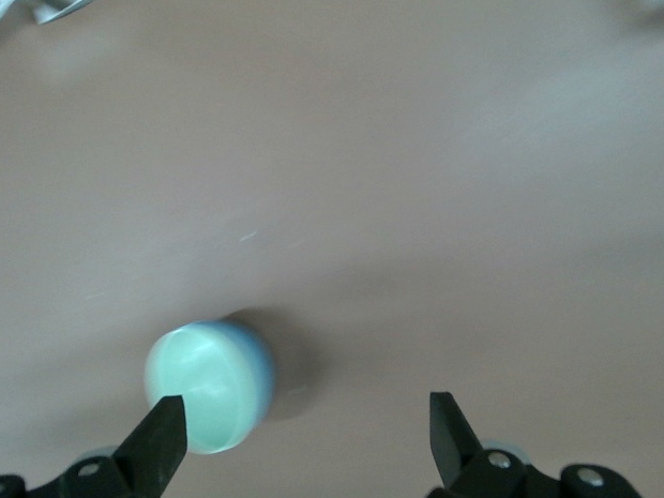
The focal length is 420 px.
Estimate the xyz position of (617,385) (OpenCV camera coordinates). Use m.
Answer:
(0.270, 0.129, 0.385)

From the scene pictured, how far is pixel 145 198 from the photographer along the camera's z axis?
0.498 meters

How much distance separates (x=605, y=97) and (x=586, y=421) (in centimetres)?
30.3

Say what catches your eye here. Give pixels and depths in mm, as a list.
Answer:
- blue bowl (260, 368): 440 mm

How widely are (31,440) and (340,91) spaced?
0.640 metres

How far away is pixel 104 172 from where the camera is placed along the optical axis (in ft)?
1.654

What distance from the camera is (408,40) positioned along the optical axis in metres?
0.401

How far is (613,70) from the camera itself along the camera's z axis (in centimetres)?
35.9

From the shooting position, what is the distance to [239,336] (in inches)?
17.58

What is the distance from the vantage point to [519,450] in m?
0.412

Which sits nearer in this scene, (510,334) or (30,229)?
(510,334)

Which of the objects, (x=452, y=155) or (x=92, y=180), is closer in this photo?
(x=452, y=155)

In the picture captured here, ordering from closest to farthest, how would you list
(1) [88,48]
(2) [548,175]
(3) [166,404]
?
1. (3) [166,404]
2. (2) [548,175]
3. (1) [88,48]

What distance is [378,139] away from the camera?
0.418m

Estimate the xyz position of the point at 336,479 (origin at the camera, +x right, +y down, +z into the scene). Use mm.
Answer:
(6, 264, 471)

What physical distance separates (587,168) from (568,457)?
28.2 centimetres

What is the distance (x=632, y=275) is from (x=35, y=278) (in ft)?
2.275

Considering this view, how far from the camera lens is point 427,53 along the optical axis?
1.302 ft
